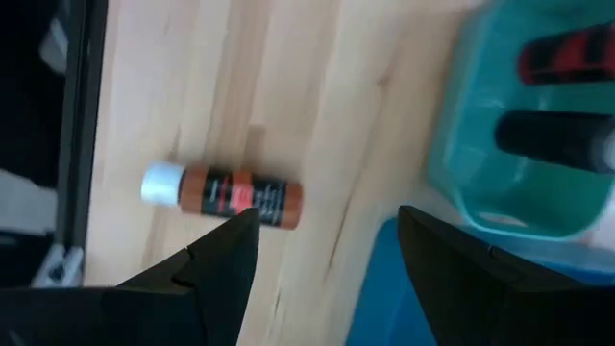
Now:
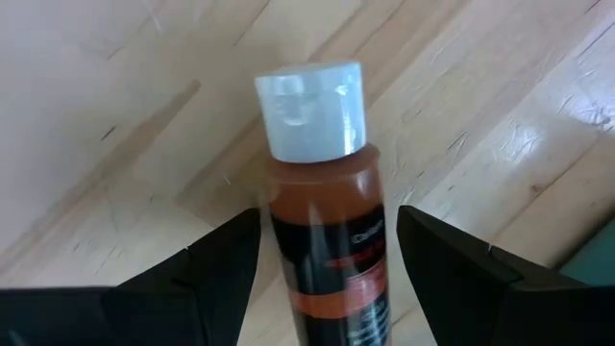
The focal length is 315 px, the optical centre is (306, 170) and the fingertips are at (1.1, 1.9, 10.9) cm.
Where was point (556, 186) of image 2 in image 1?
[397, 77]
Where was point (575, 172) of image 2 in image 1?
[402, 63]
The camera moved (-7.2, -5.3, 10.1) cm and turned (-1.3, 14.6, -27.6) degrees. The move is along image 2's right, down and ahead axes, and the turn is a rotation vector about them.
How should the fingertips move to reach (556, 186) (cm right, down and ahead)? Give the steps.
Match in image 1: (397, 77)
Lens distortion: small
Corrected for the turn = (397, 77) rotated by (1.3, -14.6, 27.6) degrees = (350, 107)
Parallax in x = 350 − 556 = -206 px
Pixels from centre = 350 − 306 = 44 px
Depth = (focal length × move right − pixels from centre × move ahead) / parallax = (315 × (-7.2) − 44 × 10.1) / (-206) = (-2268 − 444.4) / (-206) = -2712.4 / (-206) = 13.2 cm
Right of the camera ≈ 10.7 cm
Down from the camera ≈ 0.7 cm
Offset = (right, down, depth) − fingertips = (10.7, 0.7, 13.2) − (1.1, 1.9, 10.9) = (9.6, -1.2, 2.3) cm
Between the fingers? no
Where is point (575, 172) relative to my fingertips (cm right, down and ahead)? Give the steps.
Match in image 1: (402, 63)
Lens distortion: small
Corrected for the turn = (402, 63) rotated by (1.3, -14.6, 27.6) degrees = (360, 97)
Parallax in x = 360 − 575 = -215 px
Pixels from centre = 360 − 306 = 54 px
Depth = (focal length × move right − pixels from centre × move ahead) / parallax = (315 × (-7.2) − 54 × 10.1) / (-215) = (-2268 − 545.4) / (-215) = -2813.4 / (-215) = 13.1 cm
Right of the camera ≈ 11.4 cm
Down from the camera ≈ 0.1 cm
Offset = (right, down, depth) − fingertips = (11.4, 0.1, 13.1) − (1.1, 1.9, 10.9) = (10.3, -1.8, 2.2) cm
Between the fingers? no
